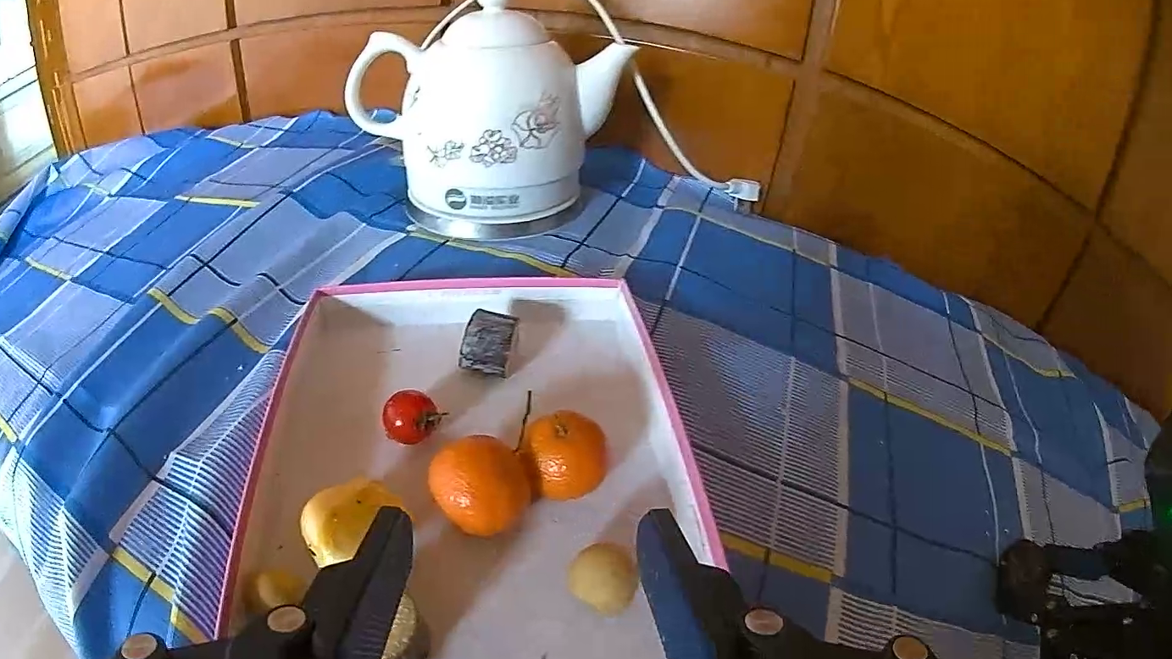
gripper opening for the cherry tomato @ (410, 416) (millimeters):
28
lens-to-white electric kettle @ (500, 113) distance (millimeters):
333
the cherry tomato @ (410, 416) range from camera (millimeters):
238
